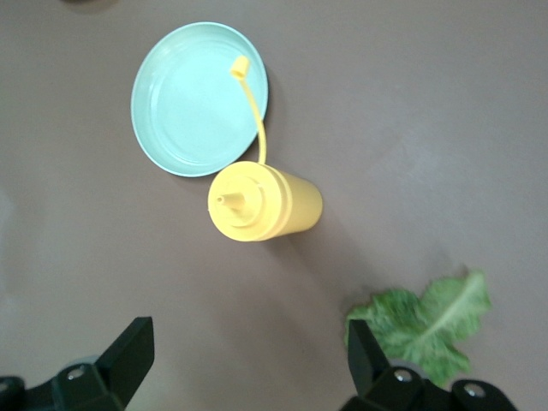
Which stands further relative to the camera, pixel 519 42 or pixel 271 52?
pixel 271 52

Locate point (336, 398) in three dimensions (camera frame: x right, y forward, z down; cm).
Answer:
(7.1, 39.2, 22.8)

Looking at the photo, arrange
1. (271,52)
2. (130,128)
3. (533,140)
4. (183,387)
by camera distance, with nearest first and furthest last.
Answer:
1. (533,140)
2. (271,52)
3. (183,387)
4. (130,128)

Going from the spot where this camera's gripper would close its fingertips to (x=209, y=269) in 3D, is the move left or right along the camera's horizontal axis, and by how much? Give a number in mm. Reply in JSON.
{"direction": "left", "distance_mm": 79}

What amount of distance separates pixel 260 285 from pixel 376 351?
311 mm

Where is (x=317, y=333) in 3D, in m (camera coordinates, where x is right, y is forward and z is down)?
(0.050, 0.399, 0.153)

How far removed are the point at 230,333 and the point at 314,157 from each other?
253 millimetres

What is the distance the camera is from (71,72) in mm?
524

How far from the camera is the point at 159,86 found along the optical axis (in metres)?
0.462

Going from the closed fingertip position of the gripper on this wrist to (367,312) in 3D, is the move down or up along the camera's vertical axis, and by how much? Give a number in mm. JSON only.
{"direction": "down", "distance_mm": 57}

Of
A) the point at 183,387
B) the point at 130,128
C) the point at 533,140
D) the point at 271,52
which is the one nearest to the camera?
the point at 533,140

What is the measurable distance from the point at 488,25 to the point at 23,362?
817 mm

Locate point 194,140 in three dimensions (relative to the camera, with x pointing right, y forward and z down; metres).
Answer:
(-0.110, 0.447, -0.089)

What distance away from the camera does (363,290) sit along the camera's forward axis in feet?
1.257

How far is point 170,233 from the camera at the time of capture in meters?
0.464

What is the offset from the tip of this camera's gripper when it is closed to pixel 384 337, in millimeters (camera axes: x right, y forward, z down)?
(129, 195, 83)

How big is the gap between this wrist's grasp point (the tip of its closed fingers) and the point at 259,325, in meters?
0.275

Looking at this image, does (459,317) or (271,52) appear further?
(271,52)

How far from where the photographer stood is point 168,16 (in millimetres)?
469

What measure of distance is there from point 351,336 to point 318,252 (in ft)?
0.852

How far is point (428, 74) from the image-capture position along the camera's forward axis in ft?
1.187

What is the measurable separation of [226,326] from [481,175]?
35.3 cm

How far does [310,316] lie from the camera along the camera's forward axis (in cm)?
40.2

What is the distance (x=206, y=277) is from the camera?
0.446 m

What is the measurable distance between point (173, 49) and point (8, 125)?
0.355m

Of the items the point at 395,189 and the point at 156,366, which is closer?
the point at 395,189

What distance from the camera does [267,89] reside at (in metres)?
0.420
